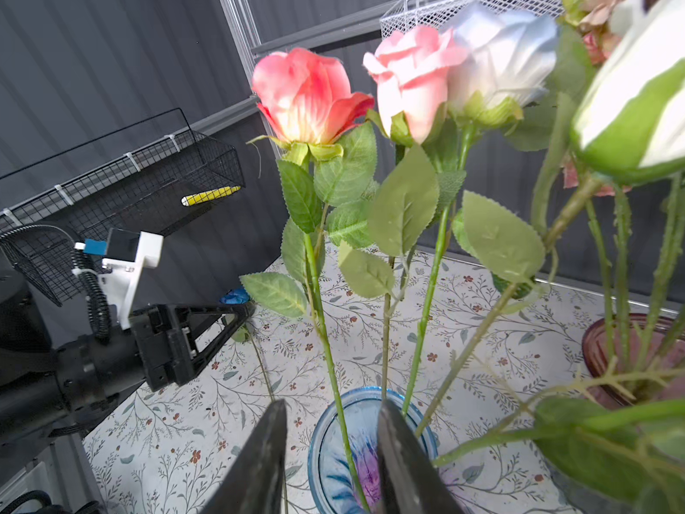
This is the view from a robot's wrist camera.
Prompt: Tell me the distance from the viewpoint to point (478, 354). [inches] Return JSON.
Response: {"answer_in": 19.7}

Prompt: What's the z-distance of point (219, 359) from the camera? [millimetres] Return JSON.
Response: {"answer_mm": 623}

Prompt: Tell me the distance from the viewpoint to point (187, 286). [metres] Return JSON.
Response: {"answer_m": 0.716}

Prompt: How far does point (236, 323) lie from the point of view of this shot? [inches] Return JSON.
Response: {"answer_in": 11.9}

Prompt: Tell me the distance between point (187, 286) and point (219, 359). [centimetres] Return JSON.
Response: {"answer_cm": 20.5}

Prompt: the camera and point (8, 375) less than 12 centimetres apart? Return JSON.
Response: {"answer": false}

